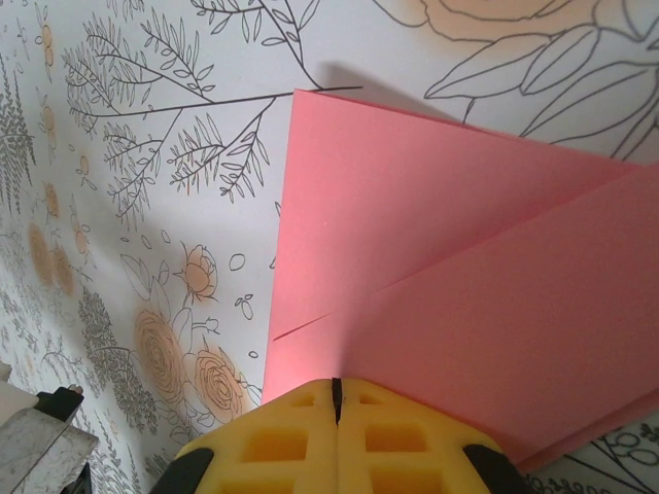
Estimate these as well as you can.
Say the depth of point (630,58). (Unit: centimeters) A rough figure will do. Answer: Around 5 cm
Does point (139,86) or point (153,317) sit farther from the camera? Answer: Point (153,317)
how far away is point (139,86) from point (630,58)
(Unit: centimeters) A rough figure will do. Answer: Around 13 cm
